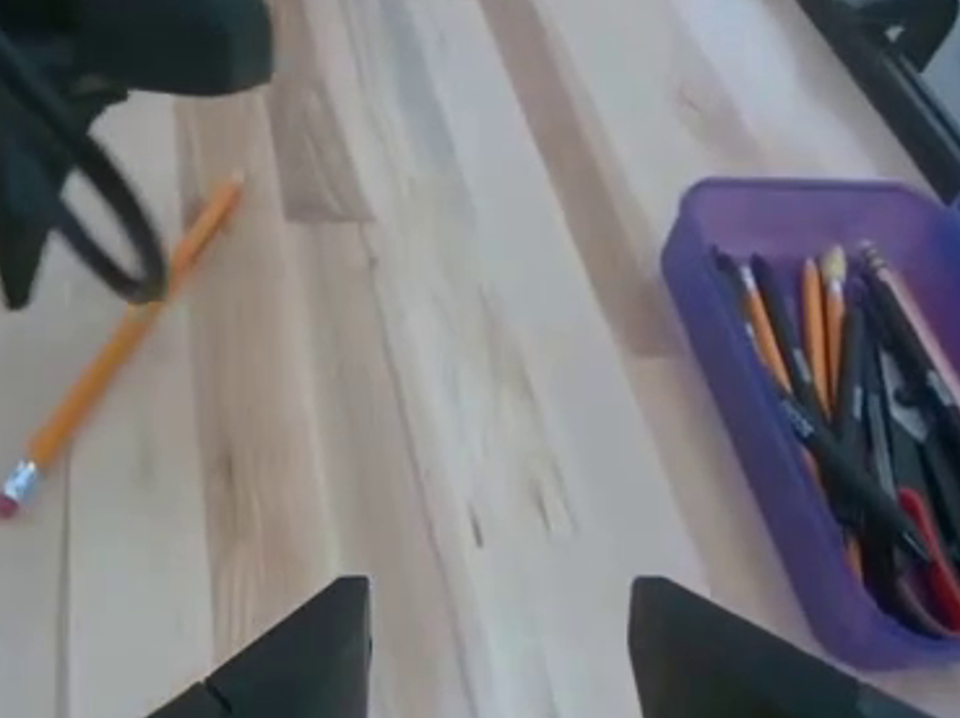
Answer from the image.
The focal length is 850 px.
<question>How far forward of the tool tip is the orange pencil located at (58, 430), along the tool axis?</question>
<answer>7.3 in.</answer>
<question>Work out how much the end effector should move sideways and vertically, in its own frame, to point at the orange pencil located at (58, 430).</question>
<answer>5.5 in to the left, 1.4 in down.</answer>
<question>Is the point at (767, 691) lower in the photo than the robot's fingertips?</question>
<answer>Yes.</answer>
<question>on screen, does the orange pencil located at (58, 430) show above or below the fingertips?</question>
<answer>Above.</answer>
